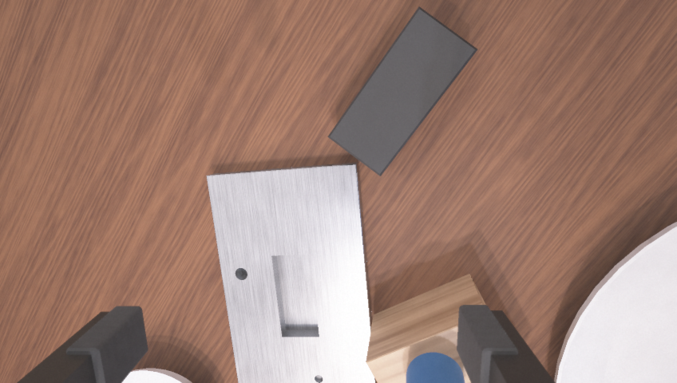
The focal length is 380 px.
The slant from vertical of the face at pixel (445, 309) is 0 deg.
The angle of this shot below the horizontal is 76 deg.
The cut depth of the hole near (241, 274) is 0.9 cm.
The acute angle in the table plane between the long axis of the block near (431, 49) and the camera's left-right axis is 54 deg.
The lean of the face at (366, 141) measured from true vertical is 90 deg.
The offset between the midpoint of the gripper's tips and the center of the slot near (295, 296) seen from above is 7.7 cm.
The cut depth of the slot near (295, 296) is 1.0 cm.
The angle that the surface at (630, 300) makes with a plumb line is 77 deg.
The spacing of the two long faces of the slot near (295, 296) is 2.8 cm.
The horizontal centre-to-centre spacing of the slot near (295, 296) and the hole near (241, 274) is 4.3 cm.
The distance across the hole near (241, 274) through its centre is 0.9 cm.
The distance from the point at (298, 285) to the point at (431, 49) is 18.1 cm.
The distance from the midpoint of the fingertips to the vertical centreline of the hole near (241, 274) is 9.7 cm.
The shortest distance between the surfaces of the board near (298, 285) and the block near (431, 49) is 0.6 cm.
